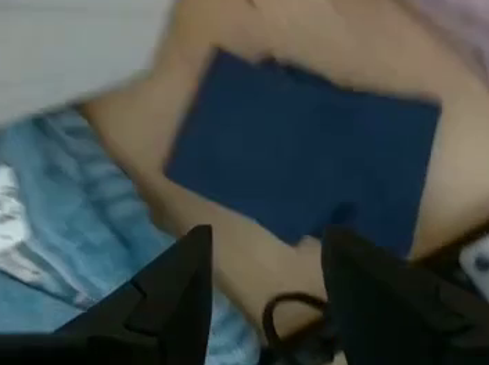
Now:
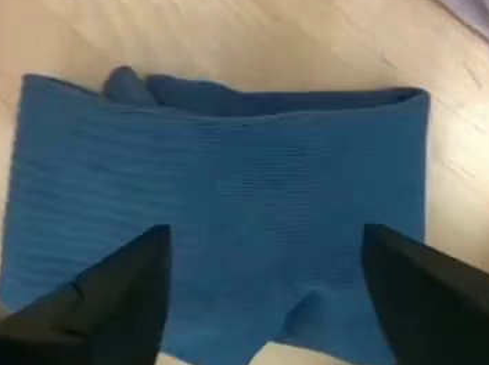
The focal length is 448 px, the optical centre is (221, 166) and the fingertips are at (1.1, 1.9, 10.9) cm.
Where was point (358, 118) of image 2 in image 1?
[399, 114]
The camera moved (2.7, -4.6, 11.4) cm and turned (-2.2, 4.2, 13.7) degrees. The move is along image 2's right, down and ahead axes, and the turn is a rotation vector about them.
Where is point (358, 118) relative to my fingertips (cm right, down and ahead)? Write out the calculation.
Match in image 1: (399, 114)
Lens distortion: small
Corrected for the turn = (399, 114) rotated by (2.2, -4.2, -13.7) degrees = (344, 62)
Disparity in y = 62 − 118 = -56 px
Pixels from centre = 62 − 166 = -104 px
Depth = (focal length × move down − pixels from centre × move ahead) / disparity = (448 × (-4.6) − (-104) × 11.4) / (-56) = (-2060.8 − (-1185.6)) / (-56) = -875.2 / (-56) = 15.6 cm
Right of the camera = (x − centre x) × depth / focal length = (358 − 221) × 15.6 / 448 = 4.8 cm
Down from the camera = (y − centre y) × depth / focal length = (118 − 166) × 15.6 / 448 = -1.7 cm
From the fingertips = (right, down, depth) − fingertips = (4.8, -1.7, 15.6) − (1.1, 1.9, 10.9) = (3.7, -3.6, 4.7) cm
Is that point where the fingertips would close? no
